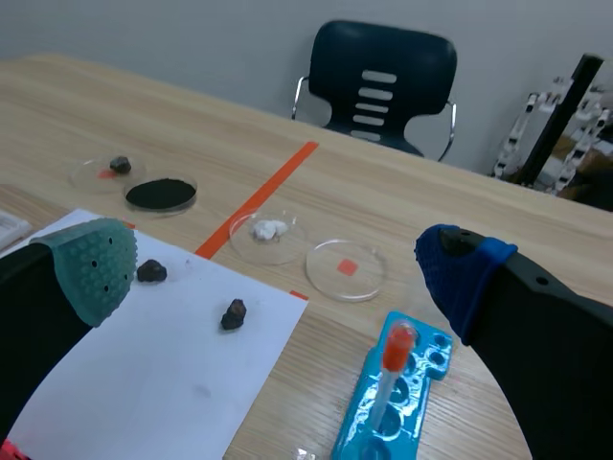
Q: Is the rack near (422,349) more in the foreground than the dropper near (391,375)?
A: No
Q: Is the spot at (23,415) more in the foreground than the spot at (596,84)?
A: Yes
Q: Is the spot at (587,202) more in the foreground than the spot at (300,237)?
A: No
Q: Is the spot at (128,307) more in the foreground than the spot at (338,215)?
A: Yes
